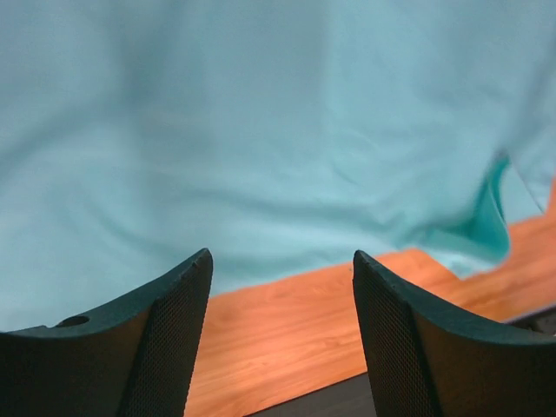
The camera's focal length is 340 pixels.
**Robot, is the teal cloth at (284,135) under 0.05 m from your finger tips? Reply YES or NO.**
NO.

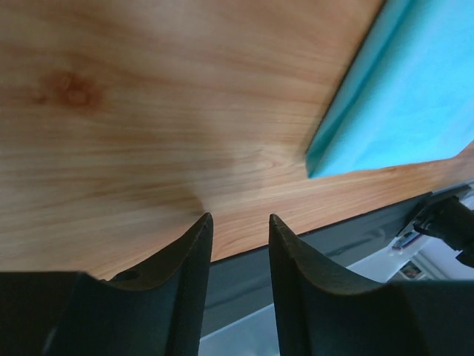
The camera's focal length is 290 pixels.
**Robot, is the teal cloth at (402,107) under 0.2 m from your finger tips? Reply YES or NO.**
YES.

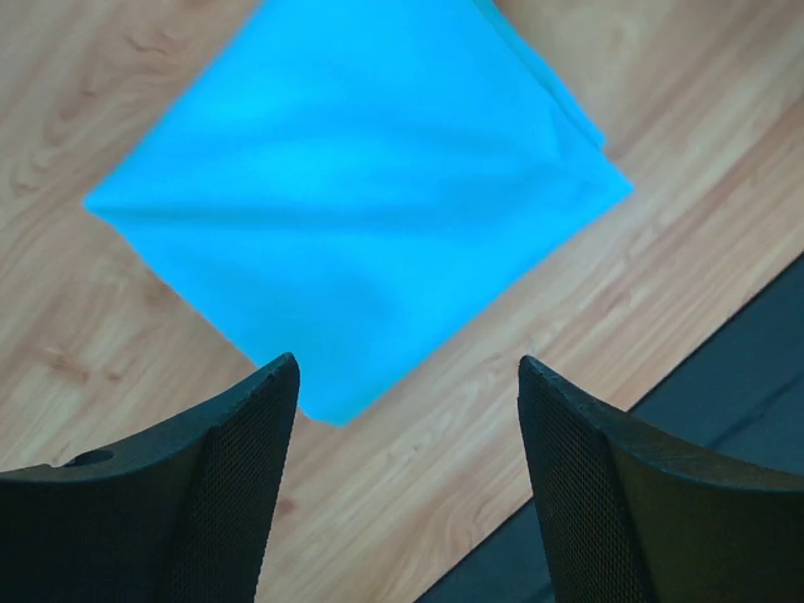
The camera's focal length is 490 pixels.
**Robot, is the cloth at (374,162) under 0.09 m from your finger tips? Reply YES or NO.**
NO.

